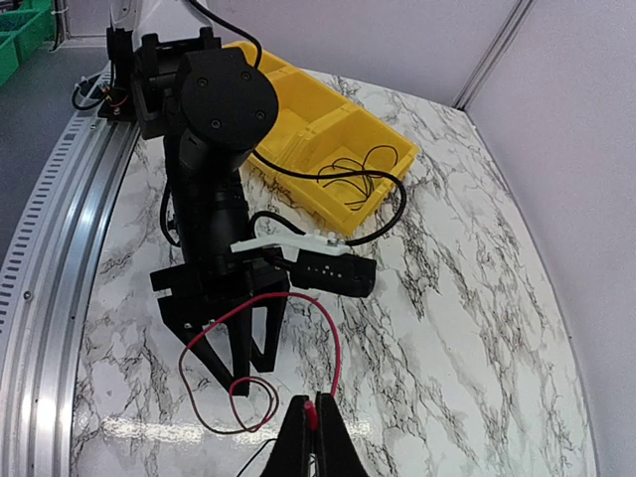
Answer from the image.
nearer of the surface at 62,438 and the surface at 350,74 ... The surface at 62,438
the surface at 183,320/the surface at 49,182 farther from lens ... The surface at 49,182
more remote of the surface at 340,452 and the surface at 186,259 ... The surface at 186,259
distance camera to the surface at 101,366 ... 27.2cm
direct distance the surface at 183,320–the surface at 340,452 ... 18.0cm
